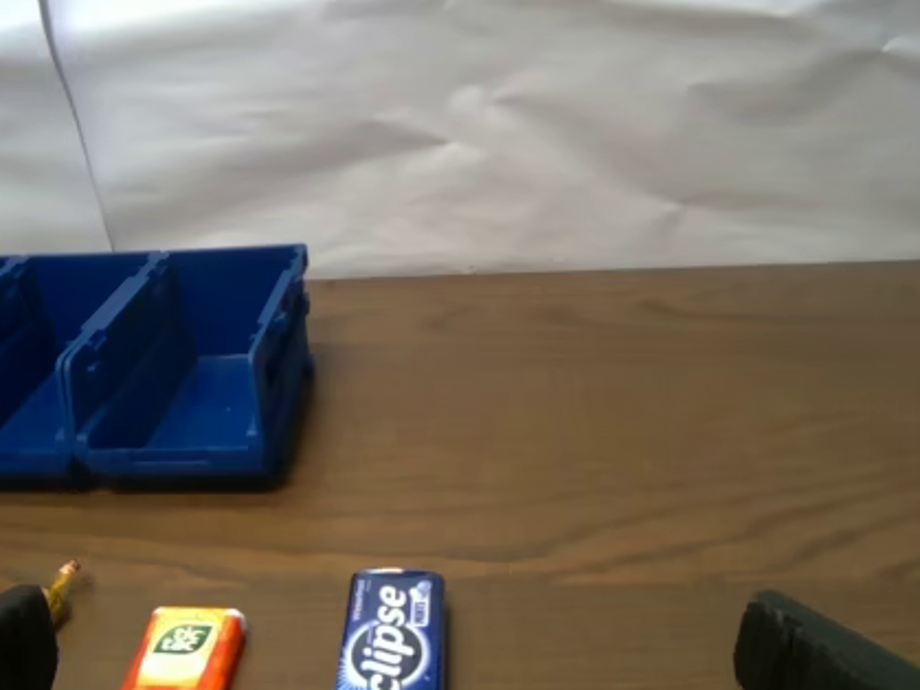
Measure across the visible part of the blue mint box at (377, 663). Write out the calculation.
Actual size ≈ 3.8 cm
Edges: (339, 663), (444, 663)
Size in the image = 444 − 339 = 105 px
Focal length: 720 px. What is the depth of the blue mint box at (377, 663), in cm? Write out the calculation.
Distance = focal length × actual size / size in the image = 720 × 3.8 / 105 = 26.1 cm
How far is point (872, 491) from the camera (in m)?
0.359
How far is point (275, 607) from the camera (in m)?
0.315
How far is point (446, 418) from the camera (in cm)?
43.3
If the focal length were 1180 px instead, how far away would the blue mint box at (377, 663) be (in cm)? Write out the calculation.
Distance = focal length × actual size / size in the image = 1180 × 3.8 / 105 = 42.7 cm
